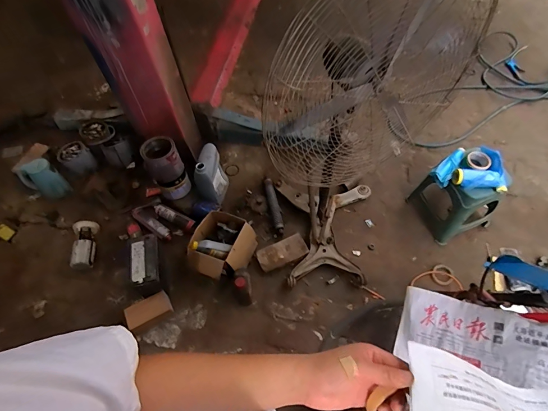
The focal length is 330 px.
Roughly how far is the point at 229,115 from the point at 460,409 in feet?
6.014

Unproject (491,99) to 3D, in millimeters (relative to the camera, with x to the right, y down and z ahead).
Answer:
(1357, -665, 2080)

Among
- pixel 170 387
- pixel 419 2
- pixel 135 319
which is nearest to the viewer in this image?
pixel 170 387

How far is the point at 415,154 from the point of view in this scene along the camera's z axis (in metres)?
1.929

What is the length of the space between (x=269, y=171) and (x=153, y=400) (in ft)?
5.451

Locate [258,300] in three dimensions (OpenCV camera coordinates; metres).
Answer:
(-0.071, 0.433, 1.524)

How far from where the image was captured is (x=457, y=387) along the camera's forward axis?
364 millimetres

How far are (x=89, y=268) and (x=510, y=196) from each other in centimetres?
219.4

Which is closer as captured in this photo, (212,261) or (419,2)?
(419,2)

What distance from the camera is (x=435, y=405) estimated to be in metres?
0.350

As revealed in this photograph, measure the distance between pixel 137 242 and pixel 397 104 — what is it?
46.32 inches

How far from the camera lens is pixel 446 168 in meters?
1.419

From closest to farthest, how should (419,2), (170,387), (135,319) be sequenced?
1. (170,387)
2. (419,2)
3. (135,319)

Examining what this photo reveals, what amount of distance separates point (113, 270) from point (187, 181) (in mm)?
564

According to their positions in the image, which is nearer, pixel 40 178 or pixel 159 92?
pixel 159 92

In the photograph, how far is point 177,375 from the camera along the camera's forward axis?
0.379m

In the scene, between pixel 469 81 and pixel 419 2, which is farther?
pixel 469 81

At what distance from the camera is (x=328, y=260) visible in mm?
1561

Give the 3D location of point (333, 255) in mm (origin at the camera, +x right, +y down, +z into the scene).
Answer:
(280, 238, 1573)

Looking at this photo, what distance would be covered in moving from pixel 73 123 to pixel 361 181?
5.646 ft

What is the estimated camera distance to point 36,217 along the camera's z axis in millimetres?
1806

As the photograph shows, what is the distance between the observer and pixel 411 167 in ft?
6.163

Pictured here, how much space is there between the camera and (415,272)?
154.8 cm
